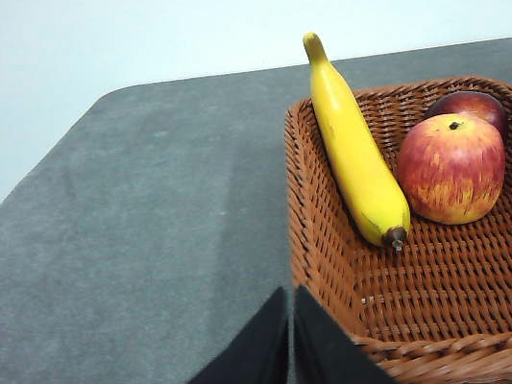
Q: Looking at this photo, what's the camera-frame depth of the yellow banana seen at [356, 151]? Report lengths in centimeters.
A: 32.2 cm
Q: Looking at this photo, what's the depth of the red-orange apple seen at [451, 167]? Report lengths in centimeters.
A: 27.7 cm
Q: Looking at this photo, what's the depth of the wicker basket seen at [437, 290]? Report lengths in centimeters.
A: 26.4 cm
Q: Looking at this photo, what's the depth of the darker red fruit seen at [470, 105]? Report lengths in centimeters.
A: 32.8 cm
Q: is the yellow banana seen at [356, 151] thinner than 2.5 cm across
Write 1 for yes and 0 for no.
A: 0
